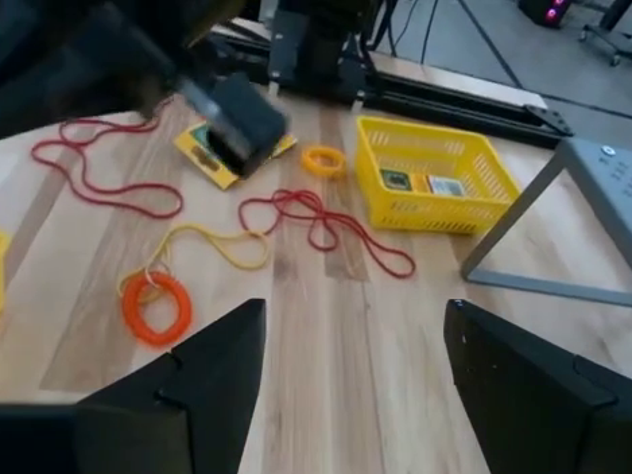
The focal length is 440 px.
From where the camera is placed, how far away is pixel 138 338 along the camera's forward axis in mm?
287

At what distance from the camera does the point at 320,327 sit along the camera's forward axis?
12.97 inches

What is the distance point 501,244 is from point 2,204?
1.480 ft

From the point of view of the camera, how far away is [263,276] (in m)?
0.348

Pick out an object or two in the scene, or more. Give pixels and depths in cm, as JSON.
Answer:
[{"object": "orange coil", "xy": [156, 307], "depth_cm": 30.5}]

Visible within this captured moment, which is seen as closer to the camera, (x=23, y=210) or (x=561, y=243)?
(x=23, y=210)

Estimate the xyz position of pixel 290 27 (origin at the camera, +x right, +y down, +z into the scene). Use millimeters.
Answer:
(-36, -291, 608)

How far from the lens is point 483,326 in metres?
0.086

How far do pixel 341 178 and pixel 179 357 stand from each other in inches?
15.67

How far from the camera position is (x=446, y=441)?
0.965 feet

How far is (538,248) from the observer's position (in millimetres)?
466

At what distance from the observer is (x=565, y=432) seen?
0.204 feet

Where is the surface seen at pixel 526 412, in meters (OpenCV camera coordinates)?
(0.035, 0.029, 0.071)

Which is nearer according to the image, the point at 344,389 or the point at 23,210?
the point at 344,389

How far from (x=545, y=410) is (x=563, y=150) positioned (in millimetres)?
282

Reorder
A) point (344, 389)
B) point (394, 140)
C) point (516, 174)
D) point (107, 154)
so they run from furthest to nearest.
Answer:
point (516, 174) → point (394, 140) → point (107, 154) → point (344, 389)

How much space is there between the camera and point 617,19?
4147 millimetres

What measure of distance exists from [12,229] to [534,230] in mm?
495
